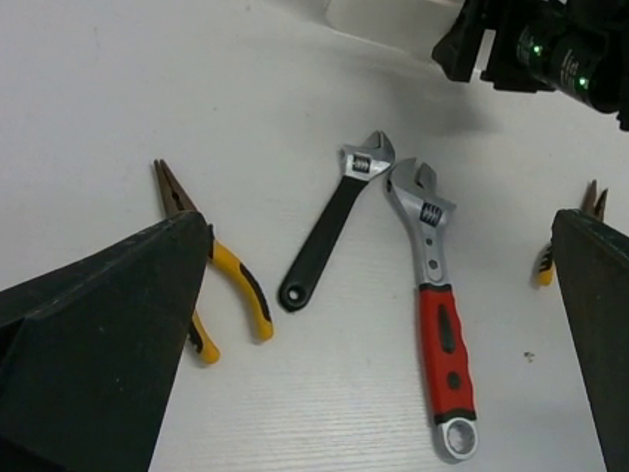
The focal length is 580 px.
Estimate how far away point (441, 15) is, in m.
0.585
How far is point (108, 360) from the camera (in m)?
0.102
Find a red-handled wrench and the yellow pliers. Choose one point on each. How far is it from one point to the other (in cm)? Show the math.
Red-handled wrench: at (424, 210), depth ~ 50.5 cm
Yellow pliers: at (175, 199), depth ~ 43.2 cm
Offset across the image ~ 18.9 cm
Depth offset = 50.5 - 43.2 = 7.3 cm
Total distance = sqrt(offset across the image**2 + depth offset**2) = sqrt(18.9**2 + 7.3**2) = 20.3 cm
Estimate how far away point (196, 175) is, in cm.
45.4
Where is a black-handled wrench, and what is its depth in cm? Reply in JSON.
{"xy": [372, 159], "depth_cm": 51.5}
